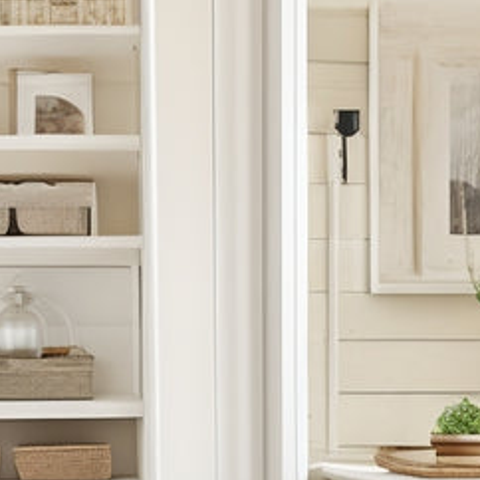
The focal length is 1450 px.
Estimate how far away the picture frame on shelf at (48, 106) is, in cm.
337.5
